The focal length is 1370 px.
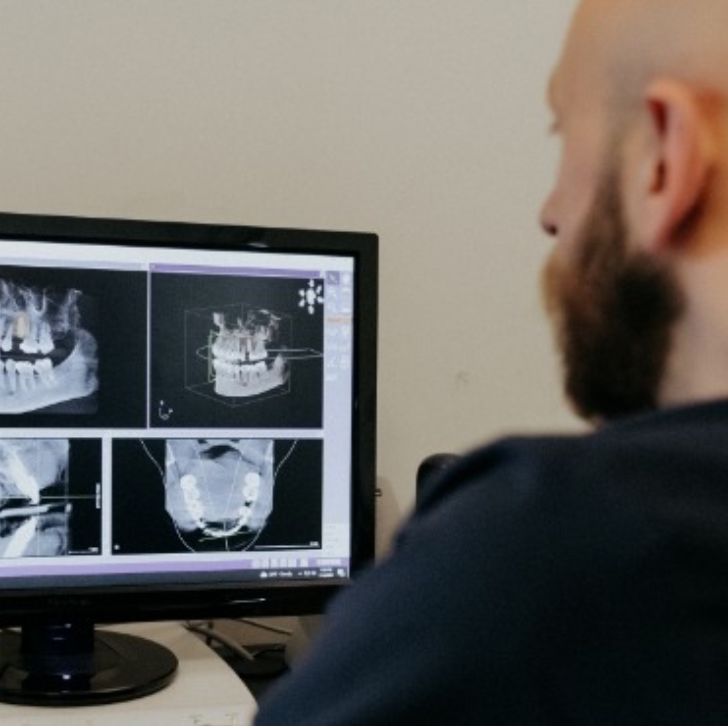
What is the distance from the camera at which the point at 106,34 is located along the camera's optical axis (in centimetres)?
150

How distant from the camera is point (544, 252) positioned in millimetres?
1722

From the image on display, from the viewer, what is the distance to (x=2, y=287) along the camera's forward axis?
1.24 meters

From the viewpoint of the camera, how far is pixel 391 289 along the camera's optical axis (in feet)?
5.45

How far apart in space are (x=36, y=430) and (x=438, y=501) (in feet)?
2.37

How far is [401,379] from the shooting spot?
167 centimetres

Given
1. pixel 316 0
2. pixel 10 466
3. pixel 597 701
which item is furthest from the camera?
pixel 316 0

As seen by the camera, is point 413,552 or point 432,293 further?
point 432,293

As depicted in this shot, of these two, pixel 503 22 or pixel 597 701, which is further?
pixel 503 22

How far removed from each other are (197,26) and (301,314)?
391 millimetres

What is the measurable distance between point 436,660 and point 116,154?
108 cm

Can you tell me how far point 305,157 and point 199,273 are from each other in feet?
1.11

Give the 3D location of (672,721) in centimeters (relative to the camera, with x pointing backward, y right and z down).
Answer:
(-53, 12, 14)

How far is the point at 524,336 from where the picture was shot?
1.74 m

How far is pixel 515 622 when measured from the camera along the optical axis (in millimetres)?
528

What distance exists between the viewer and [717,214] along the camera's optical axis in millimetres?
739

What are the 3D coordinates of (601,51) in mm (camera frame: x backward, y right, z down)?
(-813, 135, -177)

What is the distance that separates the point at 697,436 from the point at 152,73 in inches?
41.8

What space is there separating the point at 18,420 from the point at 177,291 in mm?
196

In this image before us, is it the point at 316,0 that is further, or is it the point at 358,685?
the point at 316,0

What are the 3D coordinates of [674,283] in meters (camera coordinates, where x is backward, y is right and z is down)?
(-0.76, 0.17, -0.04)

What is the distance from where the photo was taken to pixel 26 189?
4.84ft

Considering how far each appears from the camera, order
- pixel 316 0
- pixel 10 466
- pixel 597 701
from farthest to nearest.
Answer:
pixel 316 0
pixel 10 466
pixel 597 701
